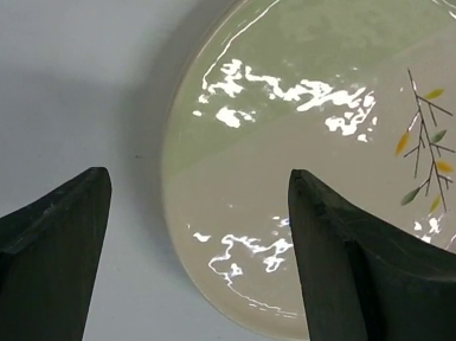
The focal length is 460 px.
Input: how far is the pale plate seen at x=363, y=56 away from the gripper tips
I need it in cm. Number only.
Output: 12.6
